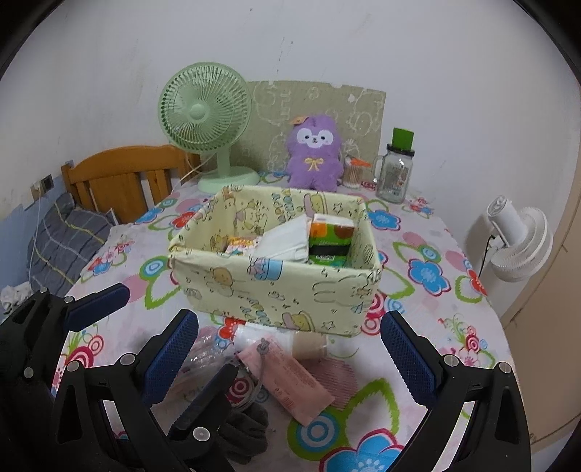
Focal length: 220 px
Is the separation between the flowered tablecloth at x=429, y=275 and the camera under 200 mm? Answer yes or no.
No
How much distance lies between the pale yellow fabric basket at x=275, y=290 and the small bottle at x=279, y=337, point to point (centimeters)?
It comes to 5.5 cm.
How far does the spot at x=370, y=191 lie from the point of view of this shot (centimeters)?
Looks like 56.5 cm.
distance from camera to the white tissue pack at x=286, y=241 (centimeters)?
Roughly 24.0 cm.
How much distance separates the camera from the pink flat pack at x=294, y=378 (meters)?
It's about 0.177 m away.
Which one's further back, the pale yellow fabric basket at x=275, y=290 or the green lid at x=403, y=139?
The green lid, it's more distant.
